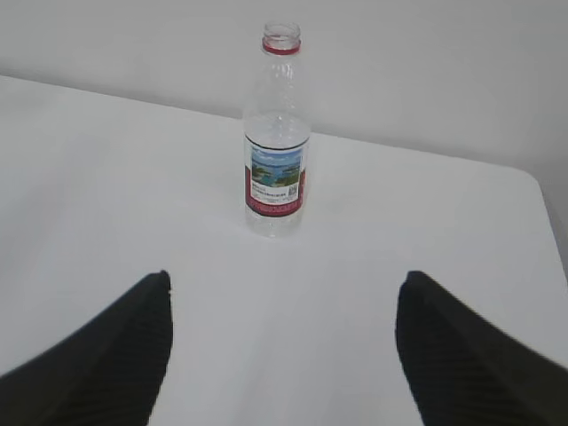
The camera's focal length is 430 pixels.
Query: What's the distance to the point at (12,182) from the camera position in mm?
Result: About 518 mm.
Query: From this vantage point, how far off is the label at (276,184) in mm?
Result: About 416 mm.
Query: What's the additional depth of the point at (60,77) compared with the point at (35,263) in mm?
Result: About 270 mm.
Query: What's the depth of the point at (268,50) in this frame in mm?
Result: About 345 mm.
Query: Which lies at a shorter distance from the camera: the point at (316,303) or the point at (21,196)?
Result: The point at (316,303).
